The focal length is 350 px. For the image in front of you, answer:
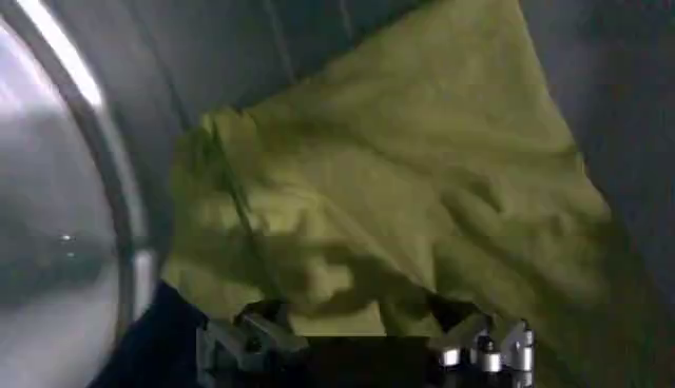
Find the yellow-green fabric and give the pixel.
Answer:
(400,179)

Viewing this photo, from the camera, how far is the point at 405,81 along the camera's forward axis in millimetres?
202

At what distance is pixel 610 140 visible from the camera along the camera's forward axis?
0.219 metres

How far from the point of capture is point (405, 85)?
20.2cm

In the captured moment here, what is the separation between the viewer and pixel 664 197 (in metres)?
0.219

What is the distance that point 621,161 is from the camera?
22.0 cm

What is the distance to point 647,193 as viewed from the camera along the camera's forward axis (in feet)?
0.723
